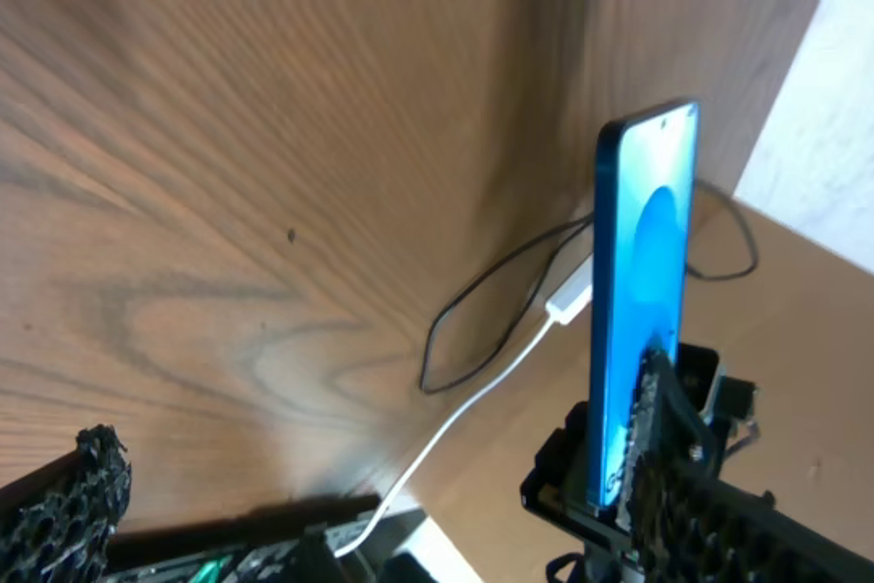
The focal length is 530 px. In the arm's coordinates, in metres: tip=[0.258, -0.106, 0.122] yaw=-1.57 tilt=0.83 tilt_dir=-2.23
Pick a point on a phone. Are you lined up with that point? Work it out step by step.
Phone: at (648, 140)
Spot straight below the gripper: (87, 130)
Error right in the picture ≈ 0.143 m
Error up in the picture ≈ -0.012 m
Picture right, in the arm's axes = (cos(yaw), sin(yaw)) = (cos(-1.57), sin(-1.57)) = (0.001, -1.000)
Picture up, in the arm's axes = (-sin(yaw), cos(yaw)) = (1.000, 0.001)
Move = error right × picture right + error up × picture up = 0.143 × (0.001, -1.000) + (-0.012) × (1.000, 0.001) = (-0.012, -0.143) m
New position = tip + move = (0.258, -0.106) + (-0.012, -0.143) = (0.246, -0.249) m
Length of the move = √((-0.012)² + (-0.143)²) = 0.144 m
Lined up (within 0.02 m)? 0.144 ≥ 0.02, so no
